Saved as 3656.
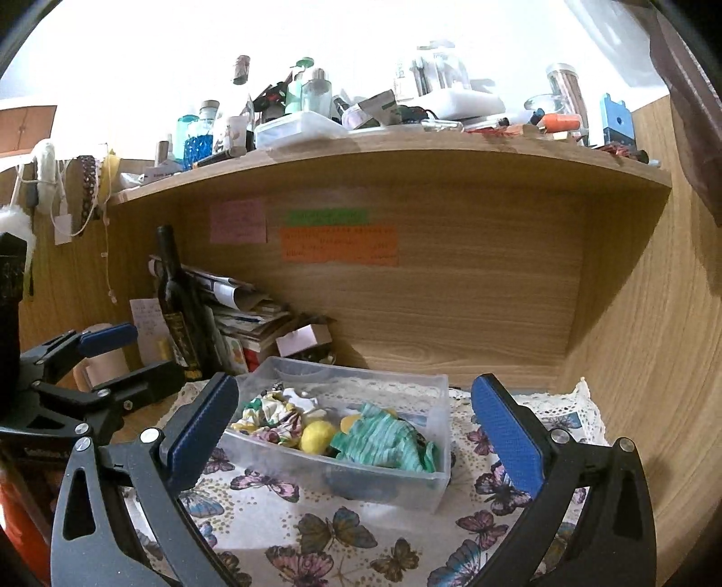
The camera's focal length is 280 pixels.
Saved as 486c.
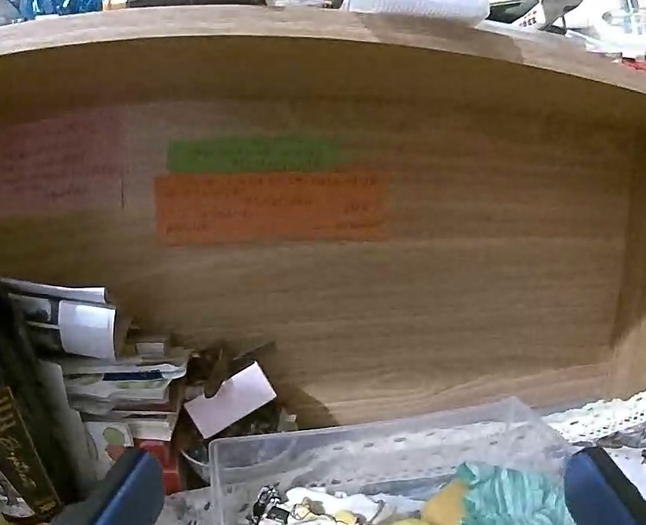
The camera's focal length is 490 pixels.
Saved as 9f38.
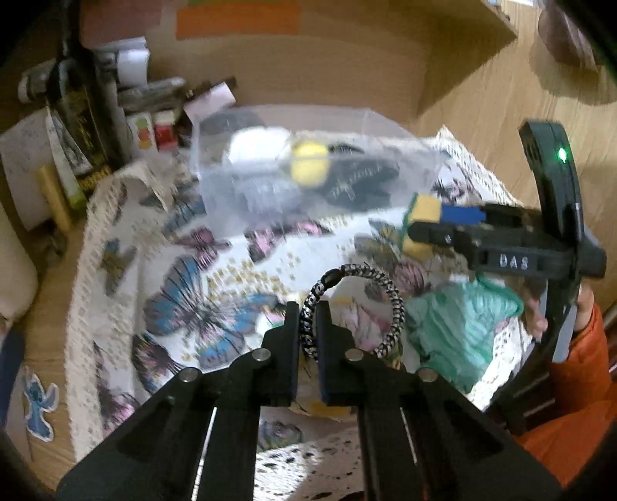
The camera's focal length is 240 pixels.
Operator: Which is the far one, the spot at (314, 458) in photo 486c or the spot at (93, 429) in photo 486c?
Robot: spot at (314, 458) in photo 486c
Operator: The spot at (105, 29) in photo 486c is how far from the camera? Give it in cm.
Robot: 18.2
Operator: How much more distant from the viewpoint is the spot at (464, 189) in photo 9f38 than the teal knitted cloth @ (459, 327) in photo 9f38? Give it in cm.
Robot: 20.2
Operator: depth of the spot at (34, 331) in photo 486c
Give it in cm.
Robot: 28.5
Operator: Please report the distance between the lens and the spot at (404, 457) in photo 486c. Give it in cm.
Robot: 40.9
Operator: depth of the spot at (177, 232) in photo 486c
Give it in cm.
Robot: 41.8
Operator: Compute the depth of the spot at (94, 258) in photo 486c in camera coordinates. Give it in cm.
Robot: 40.5
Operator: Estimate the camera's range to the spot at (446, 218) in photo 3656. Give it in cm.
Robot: 39.3
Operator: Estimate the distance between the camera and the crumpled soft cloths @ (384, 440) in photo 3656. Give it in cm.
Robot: 24.7
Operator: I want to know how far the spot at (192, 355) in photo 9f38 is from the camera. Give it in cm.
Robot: 12.5
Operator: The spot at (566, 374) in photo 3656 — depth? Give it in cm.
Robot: 36.0
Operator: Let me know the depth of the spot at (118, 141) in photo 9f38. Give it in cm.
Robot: 19.6
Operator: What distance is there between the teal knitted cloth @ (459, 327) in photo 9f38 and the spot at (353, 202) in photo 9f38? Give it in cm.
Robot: 15.3
